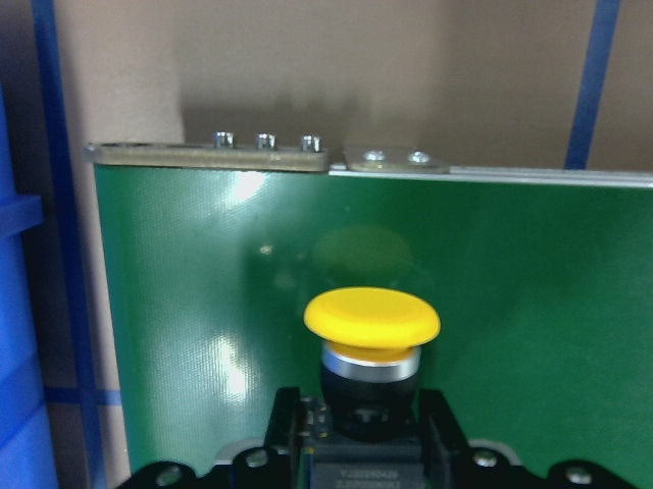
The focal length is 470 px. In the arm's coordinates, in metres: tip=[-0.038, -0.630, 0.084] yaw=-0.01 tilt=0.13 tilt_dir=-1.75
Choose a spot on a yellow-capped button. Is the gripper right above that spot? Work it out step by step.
Yellow-capped button: pixel (371, 317)
Going straight down, the gripper lands at: (365, 415)
Error right in the picture ≈ 0.002 m
Error up in the picture ≈ 0.041 m
Picture right, in the arm's axes = (cos(yaw), sin(yaw)) = (cos(-0.01), sin(-0.01)) = (1.000, -0.010)
Picture up, in the arm's axes = (-sin(yaw), cos(yaw)) = (0.010, 1.000)
Move = error right × picture right + error up × picture up = 0.002 × (1.000, -0.010) + 0.041 × (0.010, 1.000) = (0.002, 0.041) m
Target = tip + move = (-0.038, -0.630) + (0.002, 0.041) = (-0.036, -0.589) m
Length of the move = √(0.002² + 0.041²) = 0.041 m
Lined up (within 0.02 m)? 0.041 ≥ 0.02, so no
